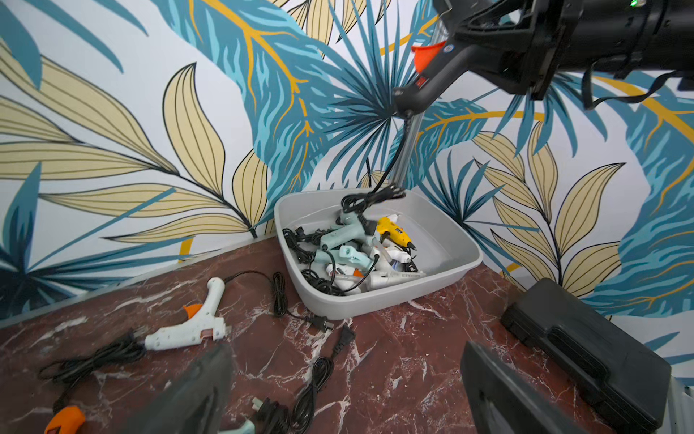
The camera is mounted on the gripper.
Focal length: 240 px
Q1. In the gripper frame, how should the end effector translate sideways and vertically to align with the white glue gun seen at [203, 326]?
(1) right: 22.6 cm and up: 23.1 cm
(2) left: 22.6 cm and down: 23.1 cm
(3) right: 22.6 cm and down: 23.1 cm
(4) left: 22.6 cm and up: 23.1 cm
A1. 2

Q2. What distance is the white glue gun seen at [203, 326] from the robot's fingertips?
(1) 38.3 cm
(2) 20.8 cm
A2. 1

